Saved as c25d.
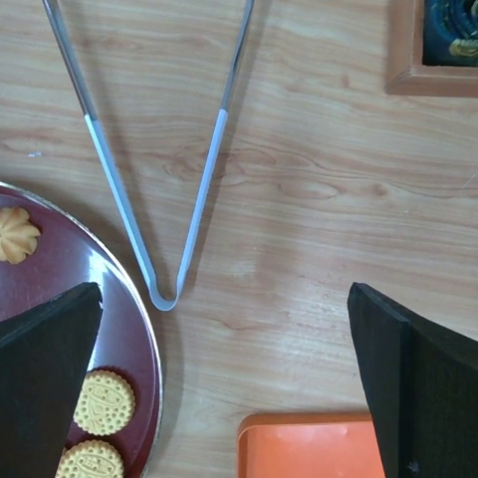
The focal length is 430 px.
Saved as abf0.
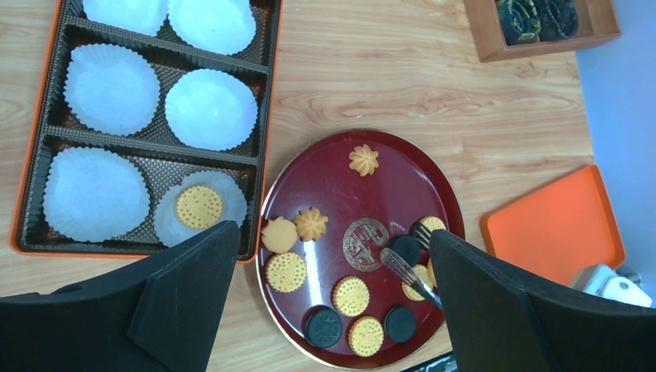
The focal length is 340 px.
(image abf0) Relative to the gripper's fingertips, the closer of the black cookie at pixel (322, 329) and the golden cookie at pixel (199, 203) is the golden cookie.
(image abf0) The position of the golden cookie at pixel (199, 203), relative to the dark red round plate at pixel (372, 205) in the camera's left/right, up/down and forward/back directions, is 196 mm left, 7 mm up and 99 mm back.
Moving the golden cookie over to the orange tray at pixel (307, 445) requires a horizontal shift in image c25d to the right.
